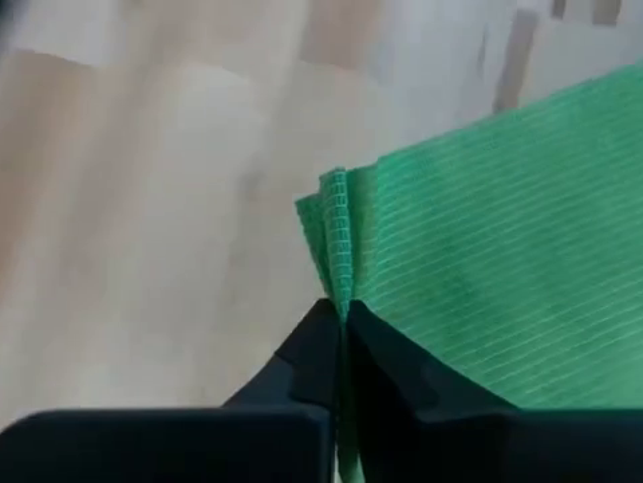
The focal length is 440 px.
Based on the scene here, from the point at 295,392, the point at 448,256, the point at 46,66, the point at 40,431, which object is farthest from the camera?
the point at 46,66

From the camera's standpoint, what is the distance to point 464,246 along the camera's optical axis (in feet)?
0.560

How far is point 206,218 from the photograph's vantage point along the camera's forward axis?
178mm

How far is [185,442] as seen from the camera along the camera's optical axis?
0.035 m

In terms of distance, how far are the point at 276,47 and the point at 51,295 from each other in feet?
0.471

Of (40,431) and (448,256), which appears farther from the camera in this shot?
(448,256)

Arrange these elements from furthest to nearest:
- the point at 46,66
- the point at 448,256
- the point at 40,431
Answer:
the point at 46,66 → the point at 448,256 → the point at 40,431

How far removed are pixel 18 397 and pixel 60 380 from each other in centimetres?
1.9

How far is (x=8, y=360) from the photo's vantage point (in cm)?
16.9

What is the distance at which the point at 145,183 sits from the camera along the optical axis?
181mm

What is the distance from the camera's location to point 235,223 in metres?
0.178

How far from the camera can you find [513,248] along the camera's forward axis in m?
0.171

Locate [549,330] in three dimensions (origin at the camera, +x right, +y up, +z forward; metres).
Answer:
(0.084, -0.033, 0.164)

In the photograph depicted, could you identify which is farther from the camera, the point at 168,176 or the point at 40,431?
the point at 168,176

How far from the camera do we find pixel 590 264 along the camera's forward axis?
0.169 metres

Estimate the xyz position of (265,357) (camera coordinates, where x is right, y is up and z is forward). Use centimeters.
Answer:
(-2.2, -4.5, 16.8)

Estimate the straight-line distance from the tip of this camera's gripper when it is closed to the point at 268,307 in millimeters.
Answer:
68

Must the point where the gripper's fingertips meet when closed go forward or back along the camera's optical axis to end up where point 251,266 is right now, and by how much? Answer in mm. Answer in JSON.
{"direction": "forward", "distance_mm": 65}

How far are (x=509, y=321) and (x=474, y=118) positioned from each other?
0.084 m

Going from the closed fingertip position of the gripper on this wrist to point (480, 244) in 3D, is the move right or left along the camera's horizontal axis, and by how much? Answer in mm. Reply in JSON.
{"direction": "right", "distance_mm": 56}

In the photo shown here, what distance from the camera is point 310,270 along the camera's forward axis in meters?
0.174

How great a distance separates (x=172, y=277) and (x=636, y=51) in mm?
217

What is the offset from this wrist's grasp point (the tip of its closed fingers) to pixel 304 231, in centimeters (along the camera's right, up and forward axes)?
(-1.2, 2.3, 6.5)

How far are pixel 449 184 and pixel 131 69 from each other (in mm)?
148

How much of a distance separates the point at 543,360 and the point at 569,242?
0.046 meters

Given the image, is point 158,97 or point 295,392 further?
point 158,97

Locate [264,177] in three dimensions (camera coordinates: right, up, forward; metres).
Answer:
(-0.024, 0.027, 0.181)
